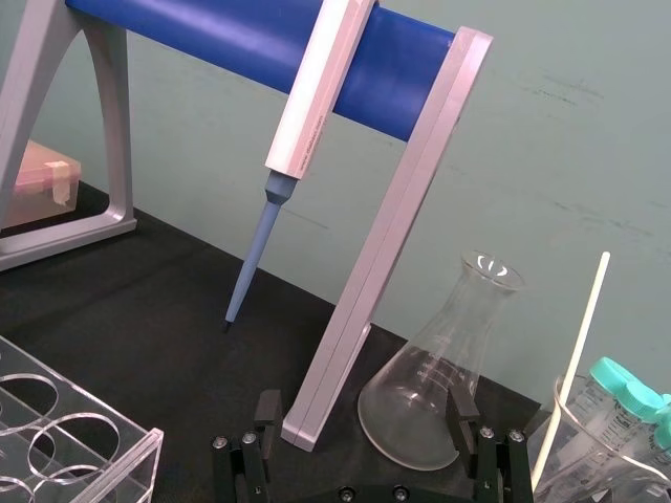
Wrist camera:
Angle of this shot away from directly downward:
66°
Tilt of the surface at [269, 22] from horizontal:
76°
